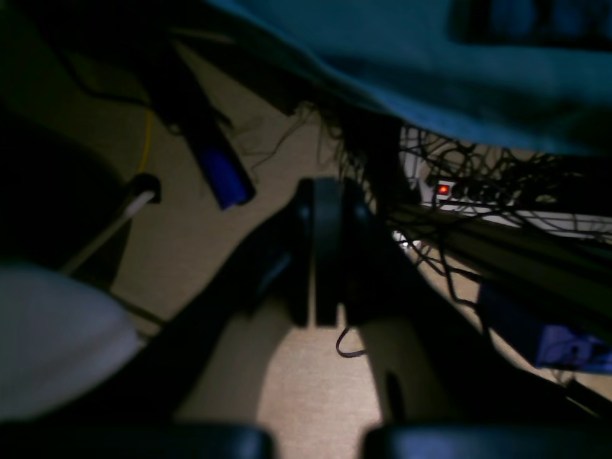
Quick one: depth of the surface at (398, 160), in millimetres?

About 887 millimetres.

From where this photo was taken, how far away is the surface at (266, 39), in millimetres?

About 160 millimetres.

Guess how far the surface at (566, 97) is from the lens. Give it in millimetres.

About 174 millimetres.

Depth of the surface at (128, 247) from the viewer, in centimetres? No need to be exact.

About 97 centimetres.

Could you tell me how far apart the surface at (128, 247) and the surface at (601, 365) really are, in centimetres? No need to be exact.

About 102 centimetres.

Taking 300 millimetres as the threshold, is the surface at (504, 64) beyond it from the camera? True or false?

False.

